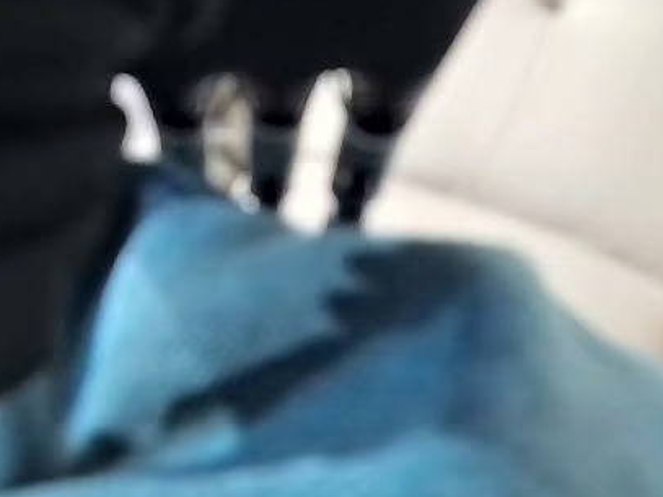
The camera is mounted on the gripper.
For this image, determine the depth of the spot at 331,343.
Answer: 88 mm.
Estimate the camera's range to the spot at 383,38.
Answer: 88 mm.
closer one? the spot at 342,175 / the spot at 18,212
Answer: The spot at 18,212.
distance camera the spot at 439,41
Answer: 93 mm.
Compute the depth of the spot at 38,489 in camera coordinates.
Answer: 71 mm.
